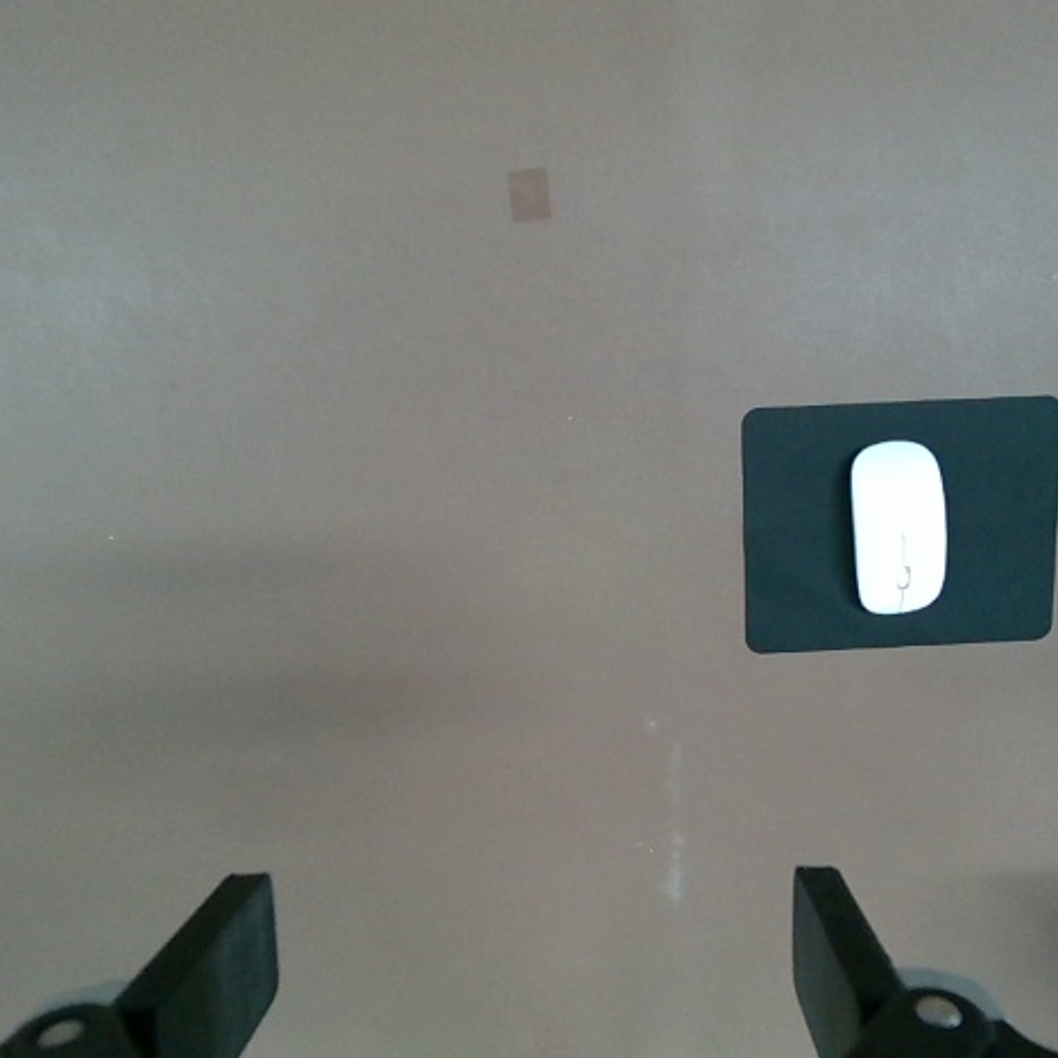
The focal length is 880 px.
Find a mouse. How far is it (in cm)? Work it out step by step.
Position in the image: (896, 485)
Edge pixels: (894, 440), (904, 612)
Size in the image = √((904 - 894)² + (612 - 440)²) = 172 px
Actual size ≈ 11.1 cm
Distance from the camera = focal length × actual size / size in the image = 880 × 11.1 / 172 = 56.8 cm
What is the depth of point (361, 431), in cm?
55.6
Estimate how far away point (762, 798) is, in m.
0.605
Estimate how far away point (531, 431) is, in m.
0.557
